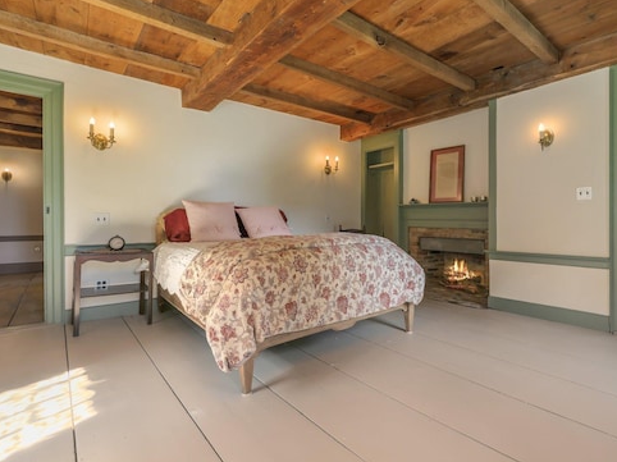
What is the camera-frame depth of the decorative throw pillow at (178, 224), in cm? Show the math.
Edge pixels: (177, 207), (177, 242)
Actual span across the line of sight ≈ 35.5 cm
Span in pixels = 242 - 207 = 35 px
Focal length ≈ 340 px
Distance = focal length * actual span / span in pixels = 340 * 35.5 / 35 = 344.9 cm
